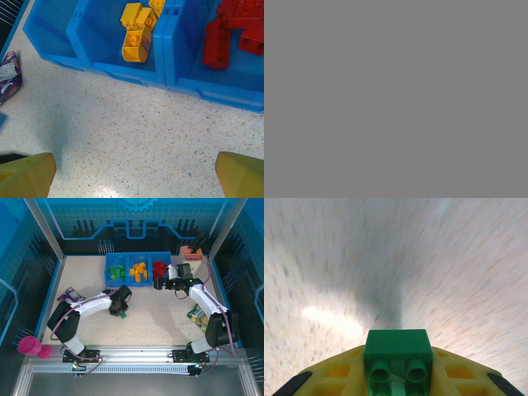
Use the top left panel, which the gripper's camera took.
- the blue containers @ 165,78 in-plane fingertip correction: 4 centimetres right; 1 centimetre up
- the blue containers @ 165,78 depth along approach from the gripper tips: 13 centimetres
